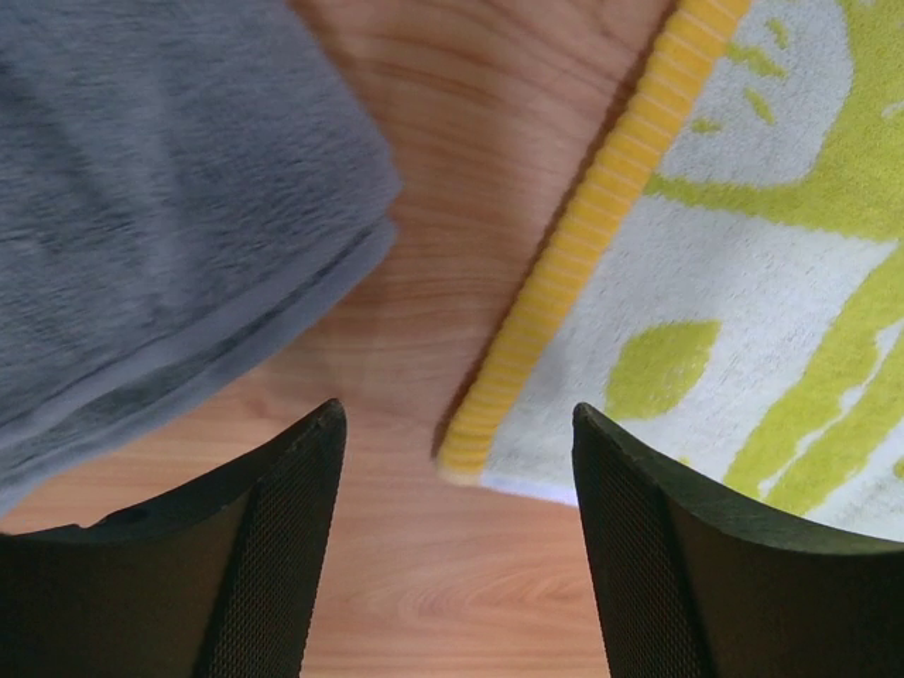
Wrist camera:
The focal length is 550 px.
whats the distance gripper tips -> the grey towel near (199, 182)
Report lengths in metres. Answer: Approx. 0.085 m.
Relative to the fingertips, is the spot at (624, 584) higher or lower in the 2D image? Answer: Lower.
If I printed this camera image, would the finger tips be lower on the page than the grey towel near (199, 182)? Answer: Yes.
